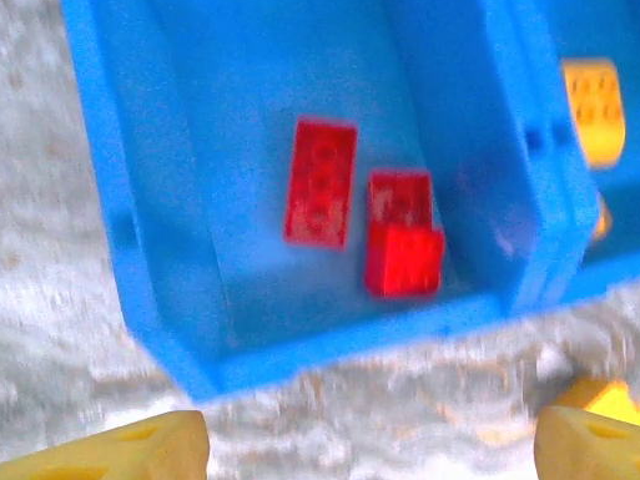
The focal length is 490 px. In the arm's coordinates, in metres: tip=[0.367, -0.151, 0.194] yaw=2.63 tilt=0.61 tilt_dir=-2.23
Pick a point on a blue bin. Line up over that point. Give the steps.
Blue bin: at (202, 51)
Where the gripper would land: (336, 366)
Gap right in the image ≈ -0.077 m
Gap up in the image ≈ 0.174 m
Image right, in the arm's axes = (cos(yaw), sin(yaw)) = (cos(2.63), sin(2.63)) = (-0.872, 0.490)
Image up, in the arm's axes = (-sin(yaw), cos(yaw)) = (-0.490, -0.872)
Move = gap right × image right + gap up × image up = -0.077 × (-0.872, 0.490) + 0.174 × (-0.490, -0.872) = (-0.018, -0.189) m
New position = tip + move = (0.367, -0.151) + (-0.018, -0.189) = (0.349, -0.340) m
Distance to move = √((-0.018)² + (-0.189)²) = 0.190 m
Lined up already (within 0.02 m)? 0.190 ≥ 0.02, so no
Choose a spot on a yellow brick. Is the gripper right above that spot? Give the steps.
Yellow brick: at (590, 80)
Where the gripper would land: (336, 366)
Gap right in the image ≈ 0.140 m
Gap up in the image ≈ 0.159 m
Image right, in the arm's axes = (cos(yaw), sin(yaw)) = (cos(2.63), sin(2.63)) = (-0.872, 0.490)
Image up, in the arm's axes = (-sin(yaw), cos(yaw)) = (-0.490, -0.872)
Move = gap right × image right + gap up × image up = 0.140 × (-0.872, 0.490) + 0.159 × (-0.490, -0.872) = (-0.200, -0.070) m
New position = tip + move = (0.367, -0.151) + (-0.200, -0.070) = (0.167, -0.221) m
Distance to move = √((-0.200)² + (-0.070)²) = 0.212 m
Lined up (within 0.02 m)? 0.212 ≥ 0.02, so no
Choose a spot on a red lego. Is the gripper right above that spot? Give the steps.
Red lego: at (322, 170)
Where the gripper would land: (336, 366)
Gap right in the image ≈ -0.009 m
Gap up in the image ≈ 0.104 m
Image right, in the arm's axes = (cos(yaw), sin(yaw)) = (cos(2.63), sin(2.63)) = (-0.872, 0.490)
Image up, in the arm's axes = (-sin(yaw), cos(yaw)) = (-0.490, -0.872)
Move = gap right × image right + gap up × image up = -0.009 × (-0.872, 0.490) + 0.104 × (-0.490, -0.872) = (-0.043, -0.095) m
New position = tip + move = (0.367, -0.151) + (-0.043, -0.095) = (0.324, -0.246) m
Distance to move = √((-0.043)² + (-0.095)²) = 0.104 m
Lined up (within 0.02 m)? 0.104 ≥ 0.02, so no
